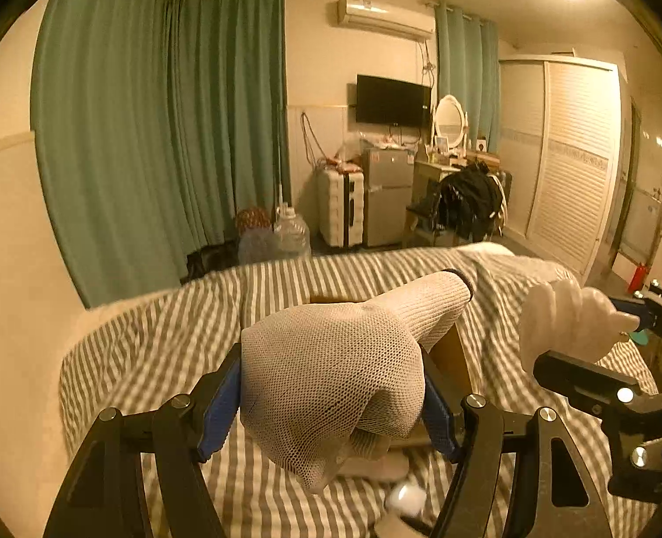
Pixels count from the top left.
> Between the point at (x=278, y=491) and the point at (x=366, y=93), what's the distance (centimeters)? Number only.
243.8
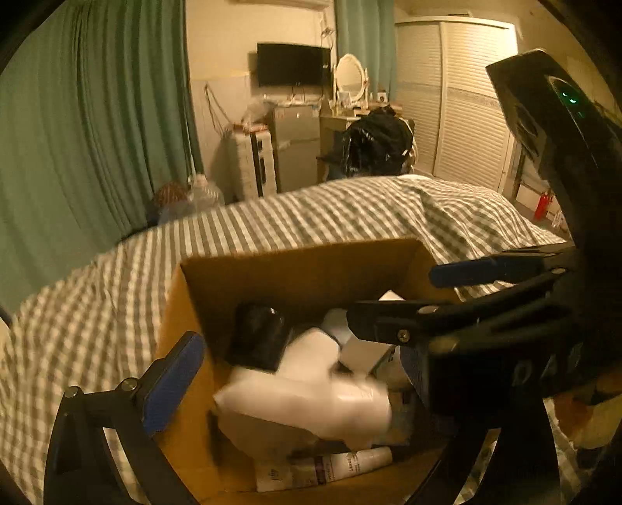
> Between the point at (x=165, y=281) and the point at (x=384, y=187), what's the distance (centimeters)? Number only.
41.9
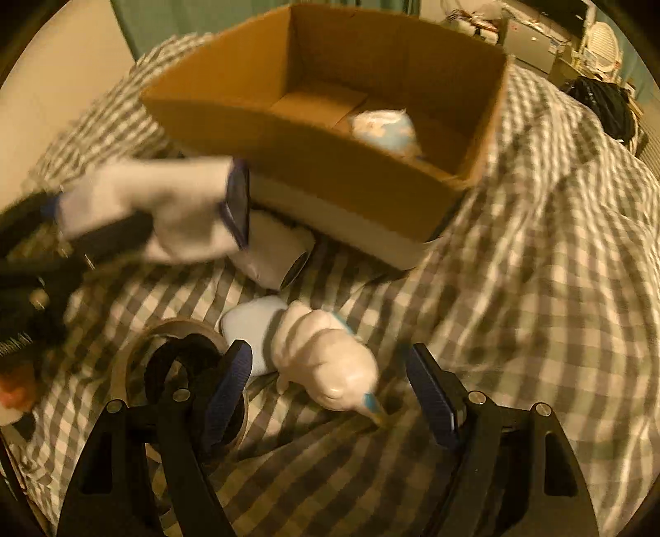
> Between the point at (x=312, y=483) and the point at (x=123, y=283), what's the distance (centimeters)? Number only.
16.9
